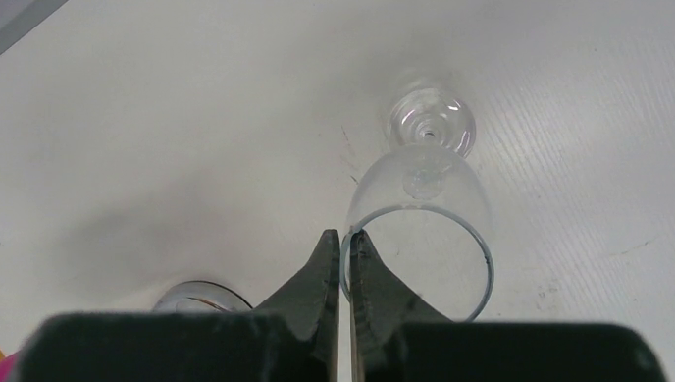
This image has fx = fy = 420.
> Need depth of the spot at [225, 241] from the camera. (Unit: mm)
443 mm.
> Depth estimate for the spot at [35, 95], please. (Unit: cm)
47.9 cm.
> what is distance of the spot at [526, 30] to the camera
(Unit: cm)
32.2 cm.
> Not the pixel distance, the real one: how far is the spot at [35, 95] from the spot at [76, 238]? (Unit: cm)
16.6 cm.
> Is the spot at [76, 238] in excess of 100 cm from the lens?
No.
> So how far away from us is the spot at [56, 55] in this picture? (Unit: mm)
460 mm.
